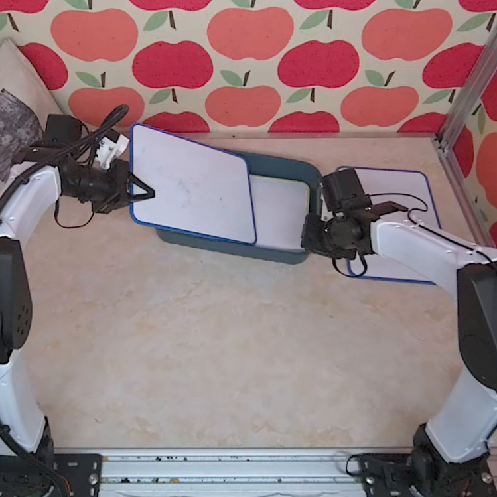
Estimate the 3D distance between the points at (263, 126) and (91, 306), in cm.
63.4
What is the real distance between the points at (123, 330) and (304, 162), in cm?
52.8
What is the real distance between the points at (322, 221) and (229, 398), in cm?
34.9
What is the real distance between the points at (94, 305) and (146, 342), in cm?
12.5
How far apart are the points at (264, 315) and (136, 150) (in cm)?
39.9
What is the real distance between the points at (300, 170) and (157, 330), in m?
0.464
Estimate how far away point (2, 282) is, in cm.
50.9
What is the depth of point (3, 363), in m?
0.550
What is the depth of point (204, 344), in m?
0.897
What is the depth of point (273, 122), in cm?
125.2
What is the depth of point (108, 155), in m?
0.858
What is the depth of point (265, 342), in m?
0.903
